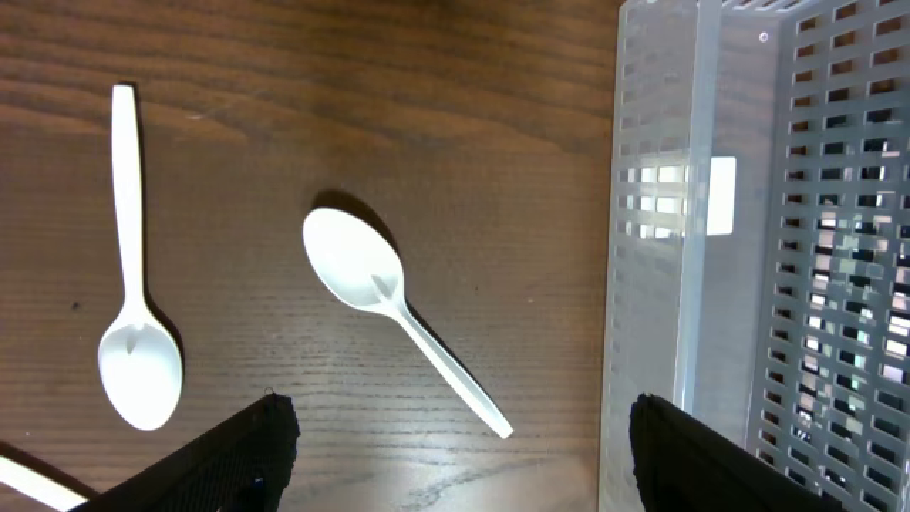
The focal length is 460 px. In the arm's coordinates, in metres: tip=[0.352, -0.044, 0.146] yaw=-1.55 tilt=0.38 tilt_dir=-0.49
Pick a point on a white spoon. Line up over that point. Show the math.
White spoon: at (400, 313)
Going straight down, the gripper lands at: (400, 286)
Error right in the image ≈ 0.001 m
Error up in the image ≈ -0.016 m
Image right, in the arm's axes = (cos(yaw), sin(yaw)) = (cos(-1.55), sin(-1.55)) = (0.021, -1.000)
Image up, in the arm's axes = (-sin(yaw), cos(yaw)) = (1.000, 0.021)
Move = error right × image right + error up × image up = 0.001 × (0.021, -1.000) + (-0.016) × (1.000, 0.021) = (-0.016, -0.001) m
Target = tip + move = (0.352, -0.044) + (-0.016, -0.001) = (0.336, -0.045) m
Distance to move = √((-0.016)² + (-0.001)²) = 0.016 m
Lined up to begin with (within 0.02 m)? 0.016 < 0.02, so yes
